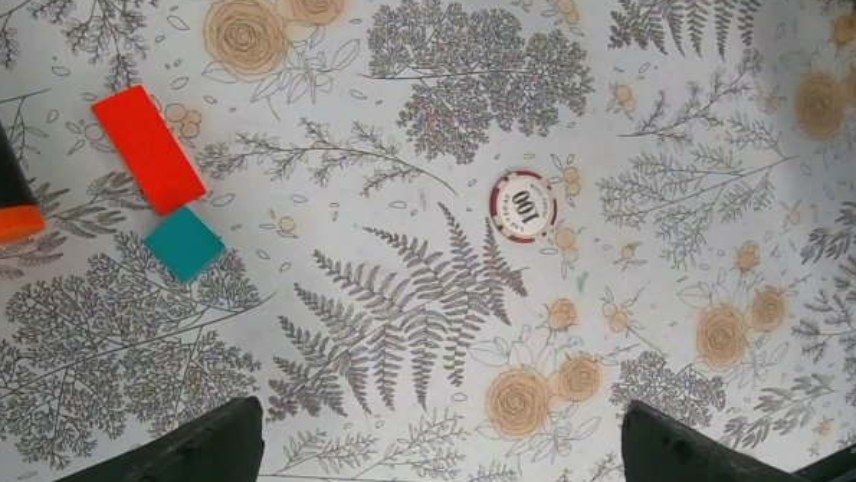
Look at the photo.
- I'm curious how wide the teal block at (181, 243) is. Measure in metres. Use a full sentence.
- The true width of the teal block at (181, 243) is 0.026 m.
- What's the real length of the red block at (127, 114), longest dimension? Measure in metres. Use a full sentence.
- Taking its longest dimension, the red block at (127, 114) measures about 0.055 m.
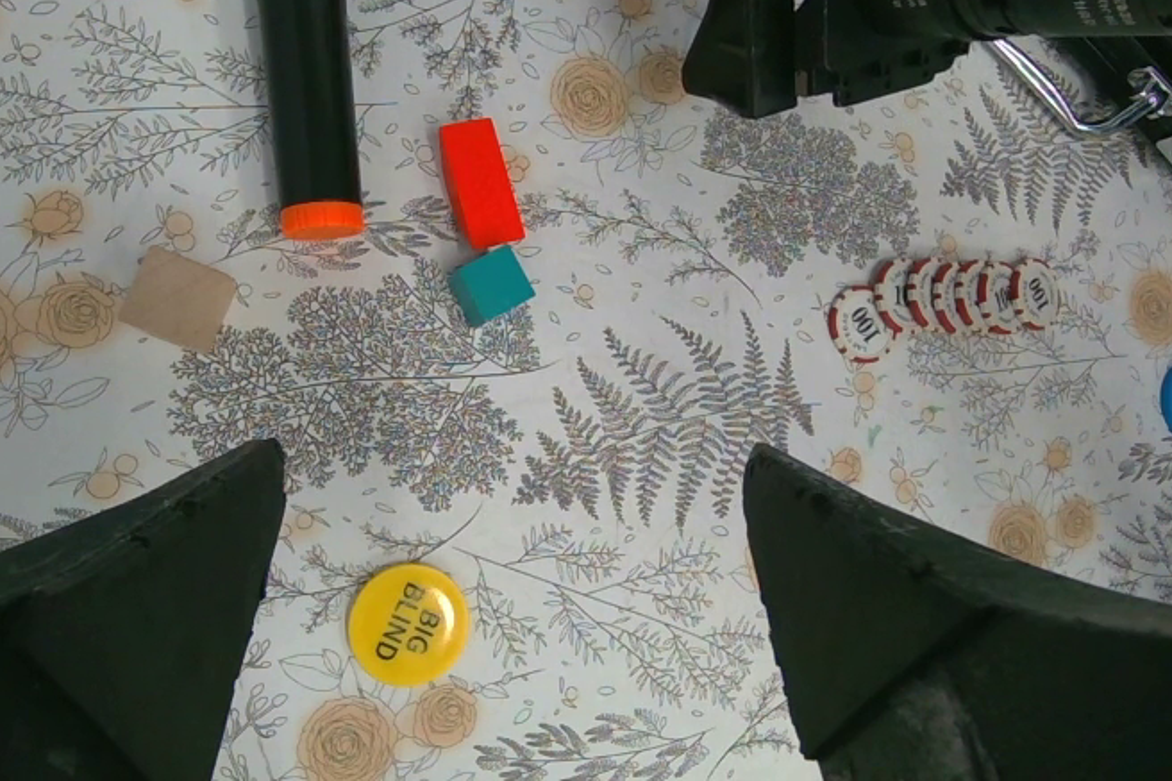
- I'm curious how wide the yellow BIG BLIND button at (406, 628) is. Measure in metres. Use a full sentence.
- The true width of the yellow BIG BLIND button at (406, 628) is 0.049 m.
